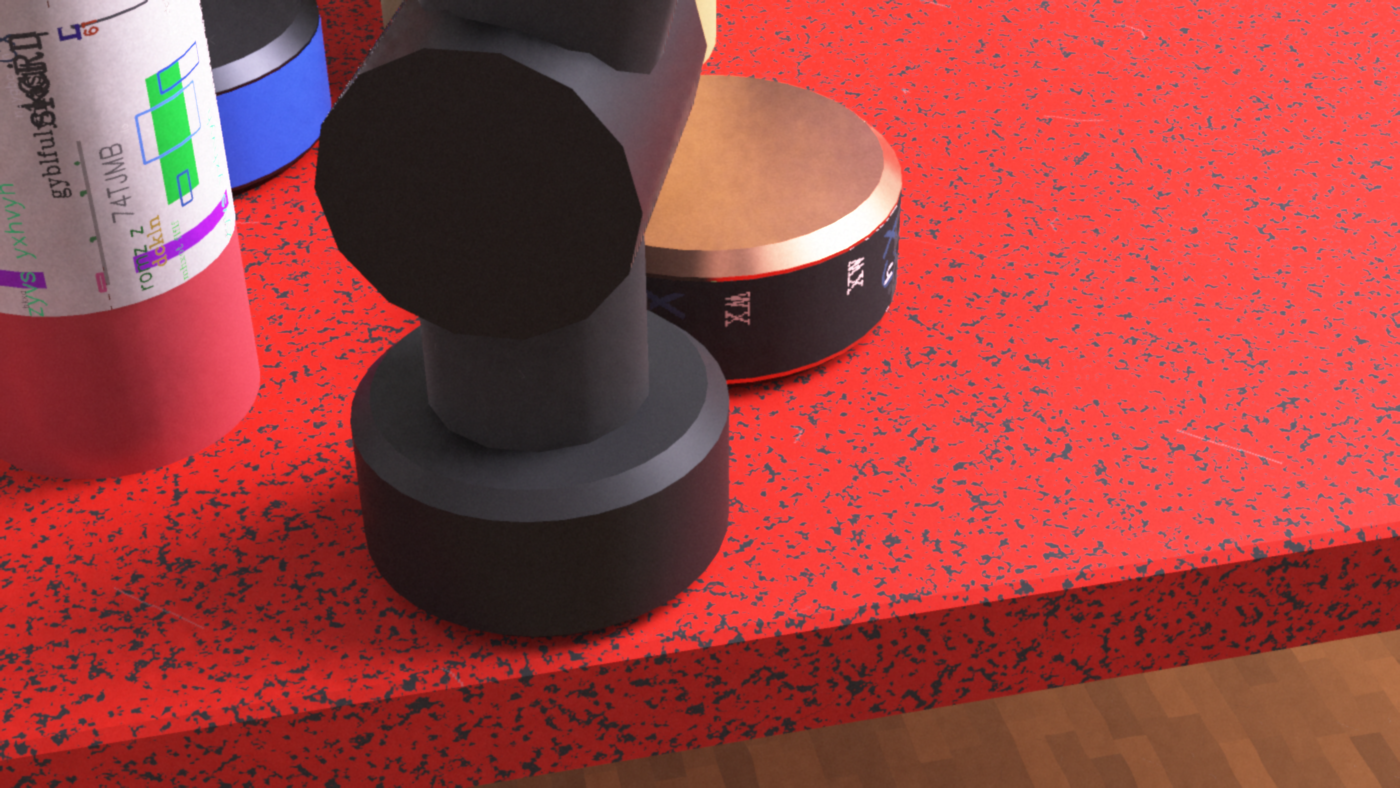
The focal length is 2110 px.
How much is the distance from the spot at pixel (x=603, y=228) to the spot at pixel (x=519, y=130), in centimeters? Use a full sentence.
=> As the crow flies, the spot at pixel (x=603, y=228) to the spot at pixel (x=519, y=130) is 2.1 centimeters.
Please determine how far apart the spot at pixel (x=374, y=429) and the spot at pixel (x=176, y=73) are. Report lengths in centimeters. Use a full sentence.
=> The spot at pixel (x=176, y=73) lies at a distance from the spot at pixel (x=374, y=429) of about 7.8 centimeters.
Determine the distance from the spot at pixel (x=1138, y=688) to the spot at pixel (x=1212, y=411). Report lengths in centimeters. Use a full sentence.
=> Taking depth into account, the spot at pixel (x=1138, y=688) and the spot at pixel (x=1212, y=411) are 123.8 centimeters apart.
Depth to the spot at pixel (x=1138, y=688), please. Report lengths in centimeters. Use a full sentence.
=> From the lens, the spot at pixel (x=1138, y=688) is about 164.1 centimeters away.
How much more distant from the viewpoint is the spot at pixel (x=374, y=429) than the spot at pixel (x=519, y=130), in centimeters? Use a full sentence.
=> The depth gap between the spot at pixel (x=519, y=130) and the farther spot at pixel (x=374, y=429) is 5.6 centimeters.
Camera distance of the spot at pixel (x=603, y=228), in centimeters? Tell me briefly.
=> The depth of the spot at pixel (x=603, y=228) is 33.8 centimeters.
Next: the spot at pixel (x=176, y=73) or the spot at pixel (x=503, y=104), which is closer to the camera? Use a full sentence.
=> The nearer to the camera, of the spot at pixel (x=176, y=73) and the spot at pixel (x=503, y=104), is the spot at pixel (x=503, y=104).
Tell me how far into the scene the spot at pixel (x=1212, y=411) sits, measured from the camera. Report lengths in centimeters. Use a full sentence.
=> Looking through the camera, the spot at pixel (x=1212, y=411) is about 44.6 centimeters away.
